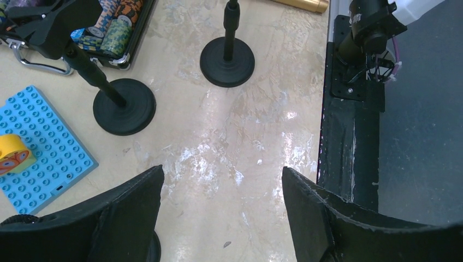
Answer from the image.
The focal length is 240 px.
Suppose someone exchanges the positions of the black stand pole at [227, 62] and the blue baseplate at [31, 119]; where would the black stand pole at [227, 62] sit relative to the blue baseplate at [31, 119] in the photo, right or left?
Answer:
left
Which half of the picture would contain the blue baseplate at [31, 119], left or right, after a flip that keeps the left and right edges where they are?
Answer:
left
